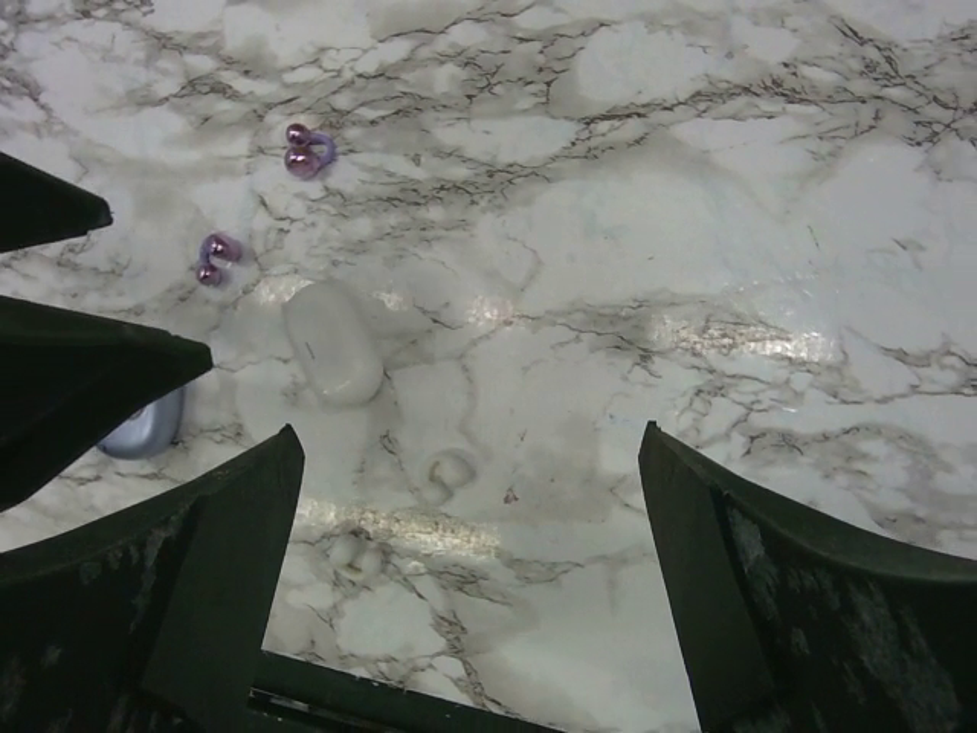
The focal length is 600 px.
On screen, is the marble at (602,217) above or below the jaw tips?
above

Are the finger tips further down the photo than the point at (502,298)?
yes

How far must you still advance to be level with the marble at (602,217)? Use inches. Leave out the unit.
6.7

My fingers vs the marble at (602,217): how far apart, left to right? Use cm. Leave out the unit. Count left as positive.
-6.2

